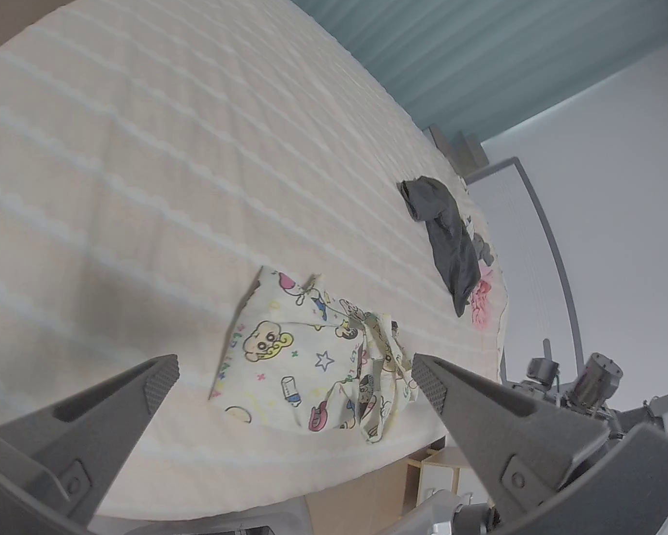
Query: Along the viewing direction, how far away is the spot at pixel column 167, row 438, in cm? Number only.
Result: 18.2
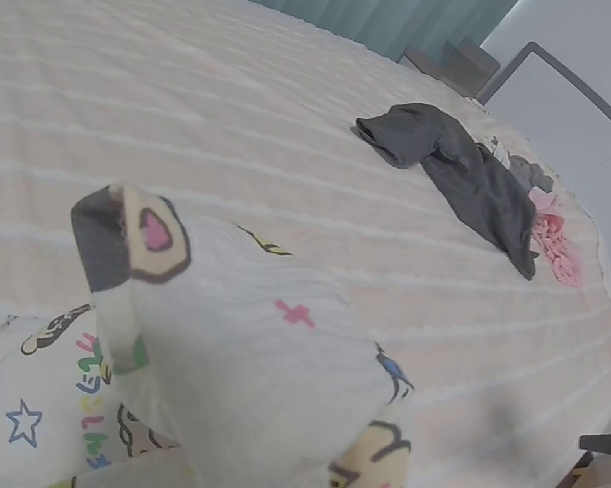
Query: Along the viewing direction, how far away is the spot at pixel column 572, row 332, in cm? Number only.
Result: 58.0
